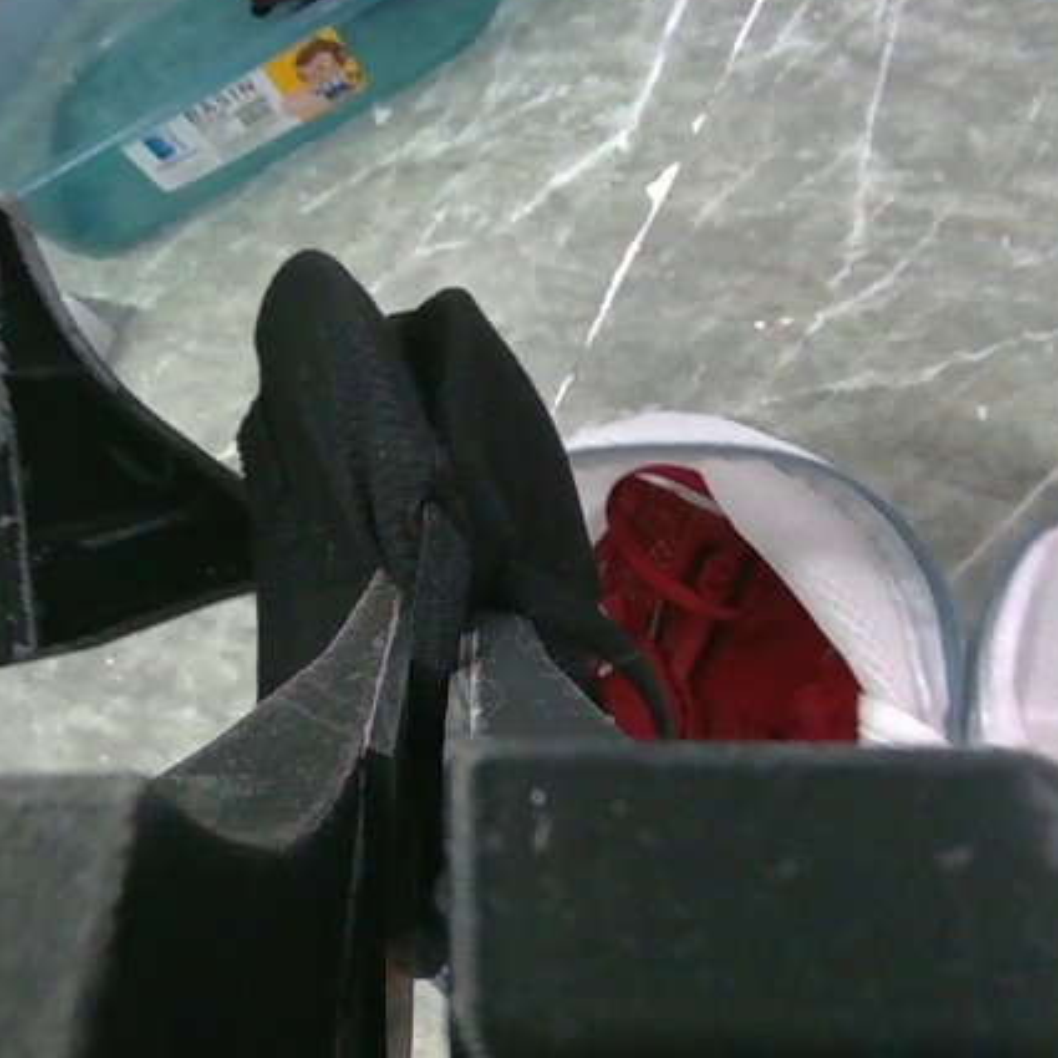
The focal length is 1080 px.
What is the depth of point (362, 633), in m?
0.114
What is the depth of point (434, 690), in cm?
9.8
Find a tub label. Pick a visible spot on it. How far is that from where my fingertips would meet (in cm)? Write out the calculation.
Where the fingertips would meet: pixel (453, 592), depth ≈ 14.9 cm
Tub label: pixel (287, 93), depth ≈ 55.3 cm
Forward = object depth - fingertip depth = 55.3 - 14.9 = 40.4 cm
Right of the fingertips ≈ -10.1 cm
Down from the fingertips ≈ -20.4 cm
Straight-line distance = √(forward² + right² + down²) = √(40.4² + (-10.1)² + (-20.4)²) = 46.4 cm
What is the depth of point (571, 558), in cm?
14.7
